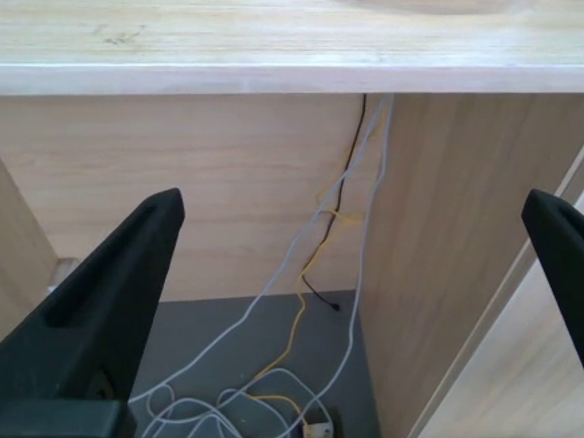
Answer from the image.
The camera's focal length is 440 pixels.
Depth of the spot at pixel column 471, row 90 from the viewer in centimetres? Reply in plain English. That's 27.3 cm.
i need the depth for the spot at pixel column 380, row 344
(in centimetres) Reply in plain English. Close to 99.9 cm.
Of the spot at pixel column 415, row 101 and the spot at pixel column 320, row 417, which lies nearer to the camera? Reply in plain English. The spot at pixel column 415, row 101, it seems.
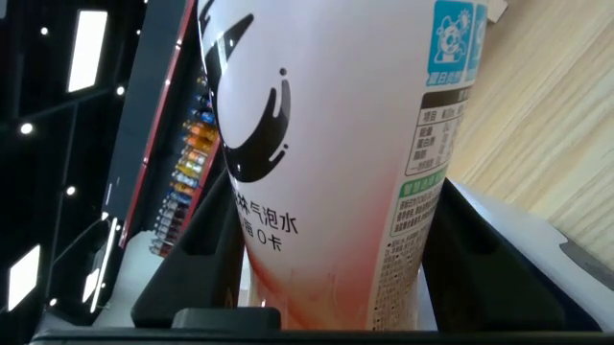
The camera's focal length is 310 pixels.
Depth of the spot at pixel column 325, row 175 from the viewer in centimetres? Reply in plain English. That's 6.6 cm.
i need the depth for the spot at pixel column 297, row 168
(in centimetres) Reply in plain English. Close to 6.6 cm.
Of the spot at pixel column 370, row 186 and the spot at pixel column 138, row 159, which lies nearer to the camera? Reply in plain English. The spot at pixel column 370, row 186, it seems.
